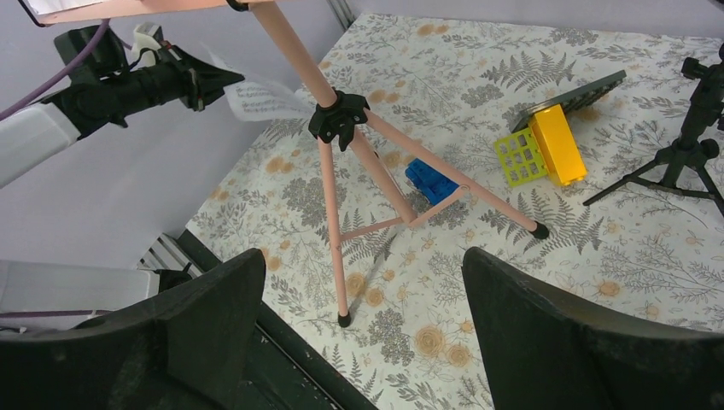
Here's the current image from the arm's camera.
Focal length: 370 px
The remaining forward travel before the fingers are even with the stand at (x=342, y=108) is 21.6 centimeters.
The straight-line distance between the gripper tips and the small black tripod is 42.3 centimeters.
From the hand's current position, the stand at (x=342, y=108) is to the left.
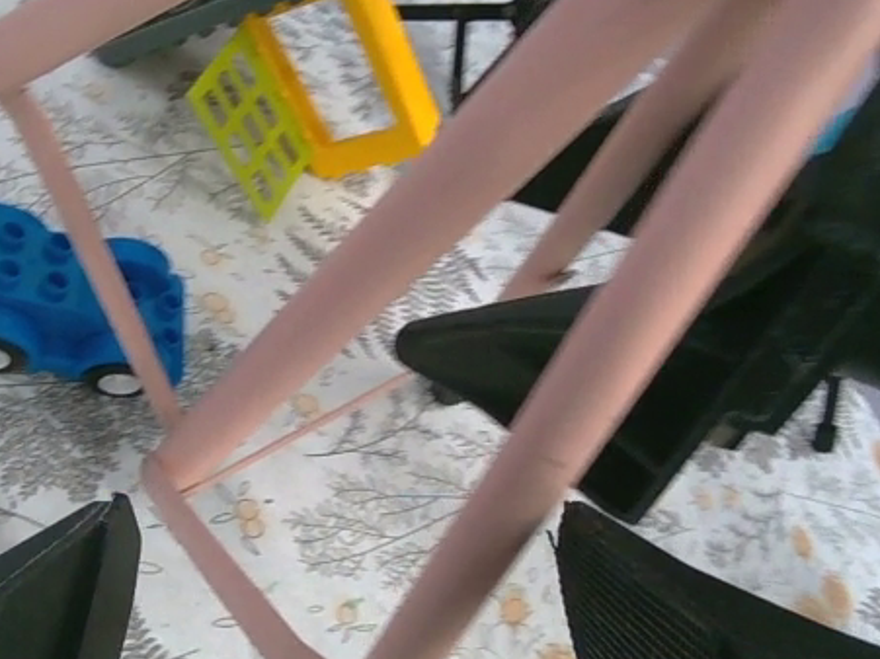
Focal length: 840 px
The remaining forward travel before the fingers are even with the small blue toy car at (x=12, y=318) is 12.3 centimeters.
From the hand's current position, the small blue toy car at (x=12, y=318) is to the left.
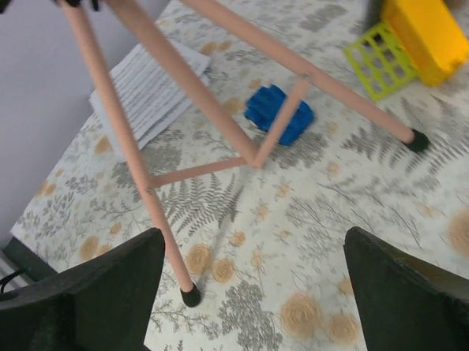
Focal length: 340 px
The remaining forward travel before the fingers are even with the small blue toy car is 28.3 centimeters.
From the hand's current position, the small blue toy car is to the right.
